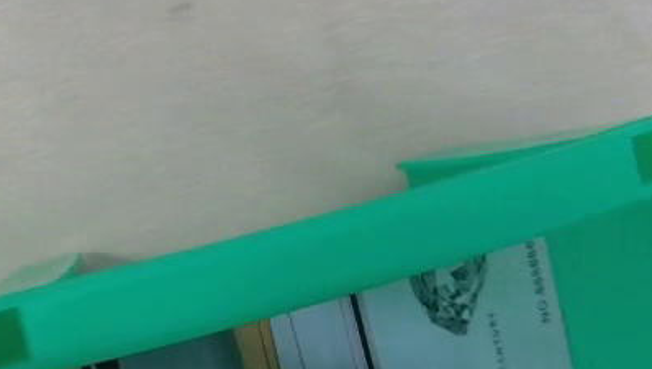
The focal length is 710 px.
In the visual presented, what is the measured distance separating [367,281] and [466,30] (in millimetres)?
107

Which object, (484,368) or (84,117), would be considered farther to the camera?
(484,368)

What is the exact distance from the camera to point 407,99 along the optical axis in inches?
7.07

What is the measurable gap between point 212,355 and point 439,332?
0.184 feet

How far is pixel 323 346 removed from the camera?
0.165 meters

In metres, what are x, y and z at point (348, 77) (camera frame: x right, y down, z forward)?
(0.004, -0.025, 0.175)

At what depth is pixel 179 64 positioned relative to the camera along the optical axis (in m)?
0.163

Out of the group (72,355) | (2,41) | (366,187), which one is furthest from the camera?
(366,187)

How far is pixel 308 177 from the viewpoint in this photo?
172mm

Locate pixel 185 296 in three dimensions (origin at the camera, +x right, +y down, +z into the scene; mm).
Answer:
(-18, 14, 87)

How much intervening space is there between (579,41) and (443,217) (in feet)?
0.377

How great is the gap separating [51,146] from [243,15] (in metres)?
0.053

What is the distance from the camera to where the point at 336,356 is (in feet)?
0.546

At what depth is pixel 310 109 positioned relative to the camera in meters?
0.172

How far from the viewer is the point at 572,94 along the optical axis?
193 millimetres

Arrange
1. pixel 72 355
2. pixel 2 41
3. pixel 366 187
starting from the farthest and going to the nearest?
1. pixel 366 187
2. pixel 2 41
3. pixel 72 355

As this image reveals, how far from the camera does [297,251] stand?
9.1cm

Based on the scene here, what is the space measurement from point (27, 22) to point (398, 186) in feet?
0.309

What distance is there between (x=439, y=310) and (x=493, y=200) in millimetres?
82

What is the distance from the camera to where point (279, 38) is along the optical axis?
17.0 centimetres

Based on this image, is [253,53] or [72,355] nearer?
[72,355]

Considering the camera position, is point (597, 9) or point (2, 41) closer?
point (2, 41)

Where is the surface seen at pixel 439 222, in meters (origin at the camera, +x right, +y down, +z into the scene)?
(0.014, 0.005, 0.096)
